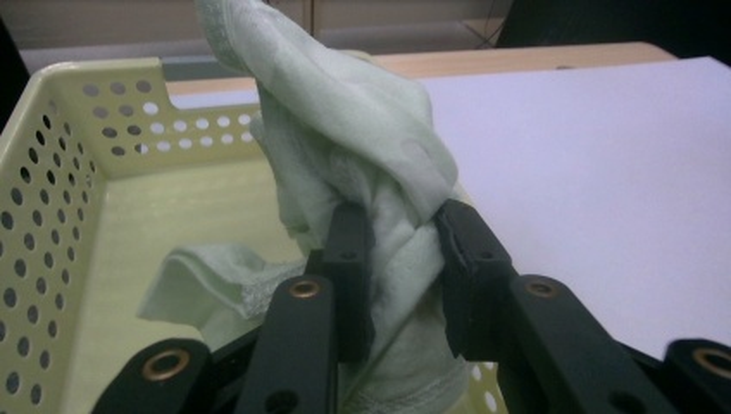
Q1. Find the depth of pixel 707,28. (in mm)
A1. 1048 mm

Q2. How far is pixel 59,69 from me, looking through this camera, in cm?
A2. 22.1 cm

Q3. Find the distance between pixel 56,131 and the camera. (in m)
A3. 0.216 m

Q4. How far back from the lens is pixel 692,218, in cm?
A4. 32.2 cm

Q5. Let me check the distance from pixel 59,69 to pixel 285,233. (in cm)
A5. 16.6 cm

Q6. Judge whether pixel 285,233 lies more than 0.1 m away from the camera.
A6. Yes

